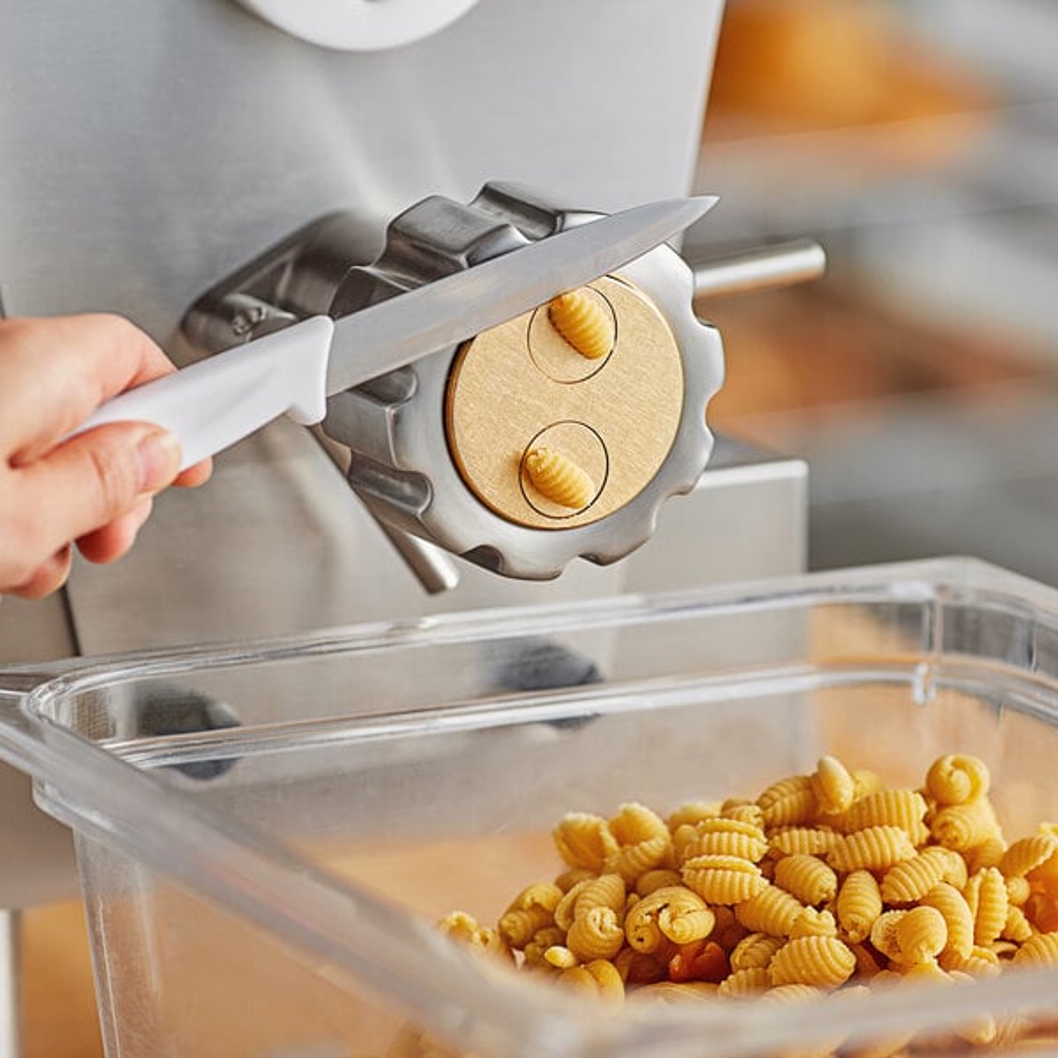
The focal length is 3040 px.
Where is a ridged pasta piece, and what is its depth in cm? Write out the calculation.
Position in the image: (813, 961)
Opposite edges: (769, 965), (854, 960)
Apparent span = sqrt((854 - 769)**2 + (965 - 960)**2) = 85 px
Physical span ~ 1.9 cm
Depth = focal length * physical span / apparent span = 3040 * 1.9 / 85 = 68.0 cm
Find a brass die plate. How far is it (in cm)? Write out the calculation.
Position in the image: (565, 408)
Opposite edges: (455, 461), (679, 353)
Apparent span = sqrt((679 - 455)**2 + (461 - 353)**2) = 249 px
Physical span ~ 5.8 cm
Depth = focal length * physical span / apparent span = 3040 * 5.8 / 249 = 70.8 cm
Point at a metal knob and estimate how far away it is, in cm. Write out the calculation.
Position in the image: (528, 401)
Opposite edges: (334, 312), (711, 447)
Apparent span = sqrt((711 - 334)**2 + (447 - 312)**2) = 400 px
Physical span ~ 9.4 cm
Depth = focal length * physical span / apparent span = 3040 * 9.4 / 400 = 71.4 cm
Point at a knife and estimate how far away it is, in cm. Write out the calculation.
Position in the image: (383, 334)
Opposite edges: (71, 434), (711, 201)
Apparent span = sqrt((711 - 71)**2 + (434 - 201)**2) = 681 px
Physical span ~ 15.2 cm
Depth = focal length * physical span / apparent span = 3040 * 15.2 / 681 = 67.9 cm
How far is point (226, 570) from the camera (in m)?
0.807
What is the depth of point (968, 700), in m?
0.806
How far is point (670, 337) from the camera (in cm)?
72.1
